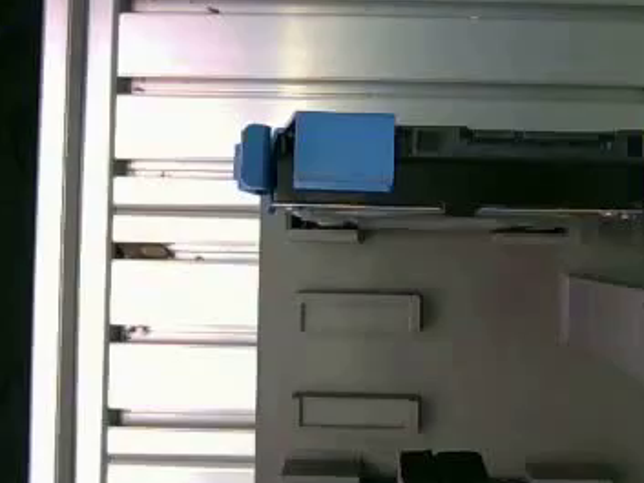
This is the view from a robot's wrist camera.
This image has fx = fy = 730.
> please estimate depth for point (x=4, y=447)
Somewhere near 119.9 cm.
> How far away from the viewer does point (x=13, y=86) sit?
I'd estimate 118.4 cm.
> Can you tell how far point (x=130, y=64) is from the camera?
That's 35.1 cm.
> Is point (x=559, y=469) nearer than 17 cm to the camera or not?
No.
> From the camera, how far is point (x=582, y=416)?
32.6 cm, roughly.
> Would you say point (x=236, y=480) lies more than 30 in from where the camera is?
No.
